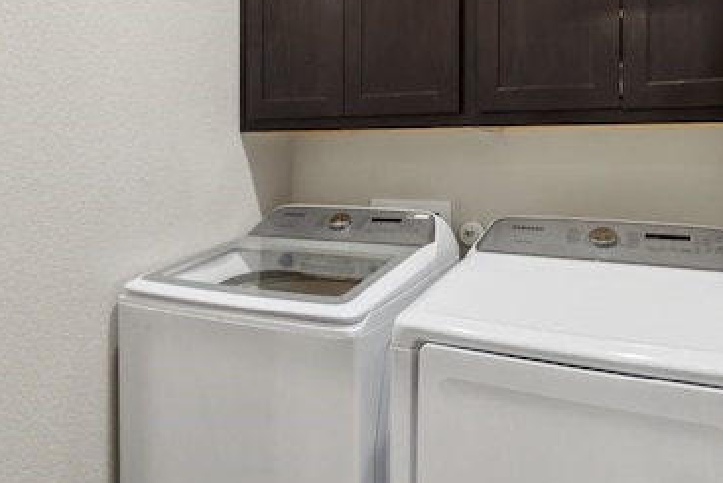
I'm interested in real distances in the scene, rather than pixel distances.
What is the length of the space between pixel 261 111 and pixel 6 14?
837mm

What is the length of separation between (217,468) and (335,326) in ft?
1.54

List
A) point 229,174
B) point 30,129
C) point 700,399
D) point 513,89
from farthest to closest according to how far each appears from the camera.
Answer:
point 229,174, point 513,89, point 30,129, point 700,399

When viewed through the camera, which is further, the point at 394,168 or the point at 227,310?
the point at 394,168

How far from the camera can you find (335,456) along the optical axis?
4.01 feet

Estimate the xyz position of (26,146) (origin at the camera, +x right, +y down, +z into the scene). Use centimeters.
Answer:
(-73, -21, 122)

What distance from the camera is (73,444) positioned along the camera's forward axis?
1.43 metres

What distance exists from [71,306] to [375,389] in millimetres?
745

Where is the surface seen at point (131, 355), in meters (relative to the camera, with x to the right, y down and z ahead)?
(-0.58, 0.28, 1.46)

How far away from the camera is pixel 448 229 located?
5.91 ft

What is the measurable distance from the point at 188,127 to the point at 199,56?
0.23 m

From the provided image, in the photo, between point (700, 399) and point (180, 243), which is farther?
point (180, 243)

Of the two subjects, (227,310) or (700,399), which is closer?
(700,399)

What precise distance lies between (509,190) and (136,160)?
46.0 inches

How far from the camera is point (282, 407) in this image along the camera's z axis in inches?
50.0

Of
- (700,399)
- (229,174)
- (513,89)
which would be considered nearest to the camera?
(700,399)

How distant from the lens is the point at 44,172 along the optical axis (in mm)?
1263

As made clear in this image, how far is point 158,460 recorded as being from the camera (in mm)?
1453

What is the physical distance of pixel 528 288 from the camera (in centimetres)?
132

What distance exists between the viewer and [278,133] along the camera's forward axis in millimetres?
1994

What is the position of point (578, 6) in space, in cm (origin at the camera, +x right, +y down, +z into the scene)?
(57, -62, 141)

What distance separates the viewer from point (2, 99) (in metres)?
1.16

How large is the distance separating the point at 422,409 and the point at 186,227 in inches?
37.1
